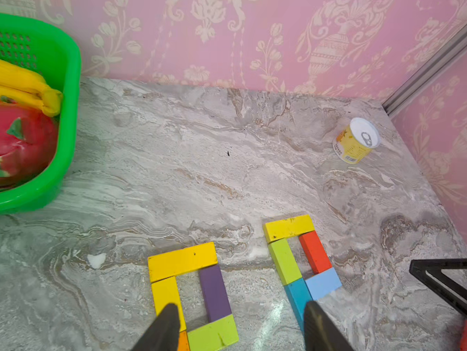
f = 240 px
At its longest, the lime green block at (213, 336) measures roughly 59mm.
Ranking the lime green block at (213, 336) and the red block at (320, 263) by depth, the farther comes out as the red block.
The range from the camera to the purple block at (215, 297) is 309mm.
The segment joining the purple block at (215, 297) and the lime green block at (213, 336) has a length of 41mm.
